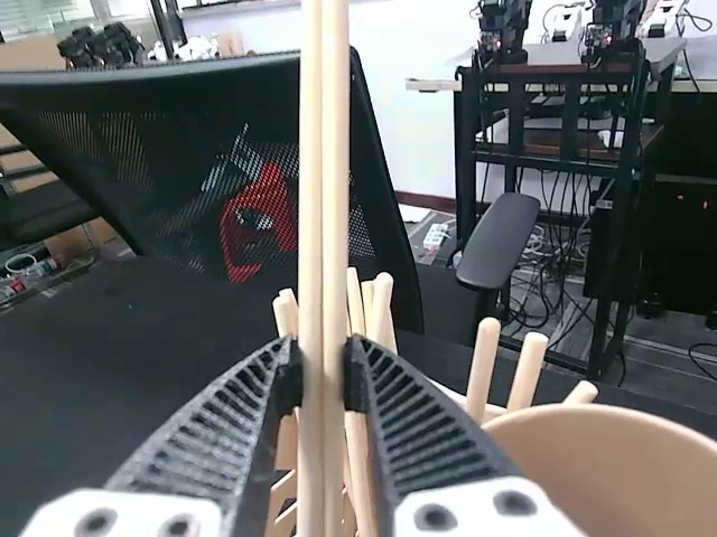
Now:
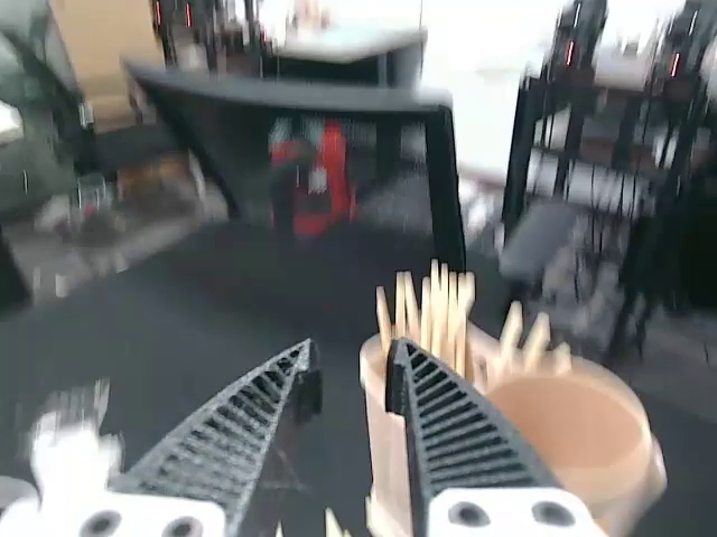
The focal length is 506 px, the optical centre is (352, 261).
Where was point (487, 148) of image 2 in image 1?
[438, 166]
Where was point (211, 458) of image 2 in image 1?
on the gripper
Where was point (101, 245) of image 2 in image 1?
hidden
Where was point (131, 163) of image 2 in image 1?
[58, 226]
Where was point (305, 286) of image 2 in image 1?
[219, 335]
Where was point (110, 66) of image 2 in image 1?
hidden
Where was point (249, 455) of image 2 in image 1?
on the gripper
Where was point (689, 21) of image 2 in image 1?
out of view
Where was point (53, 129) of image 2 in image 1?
out of view
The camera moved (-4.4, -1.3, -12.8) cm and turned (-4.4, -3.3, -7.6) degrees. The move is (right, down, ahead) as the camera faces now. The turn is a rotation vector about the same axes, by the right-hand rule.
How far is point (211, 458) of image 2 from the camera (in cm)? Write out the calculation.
Match in image 1: it moves with the camera, so can't triangulate
Estimated depth ≈ 8.6 cm
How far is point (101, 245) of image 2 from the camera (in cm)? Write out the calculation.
Match in image 1: hidden, so can't triangulate
Estimated depth ≈ 203.9 cm
